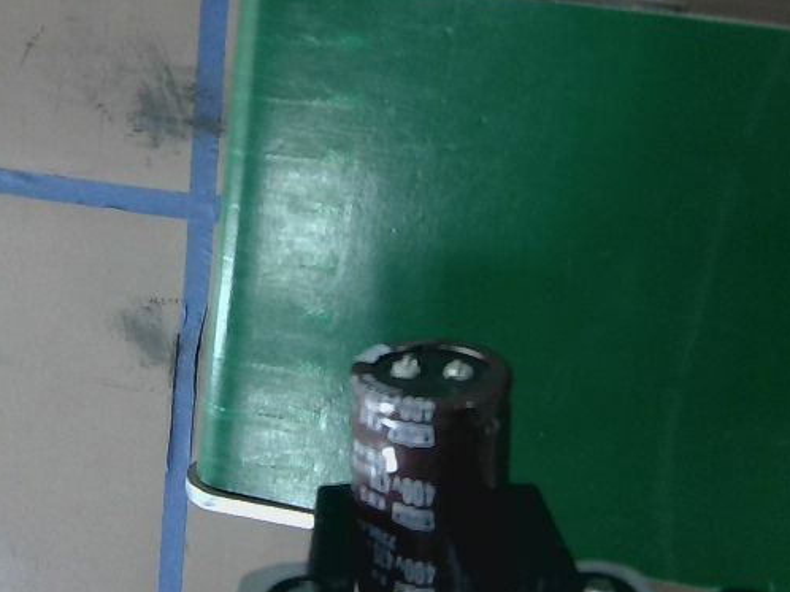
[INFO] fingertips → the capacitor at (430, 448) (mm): 40
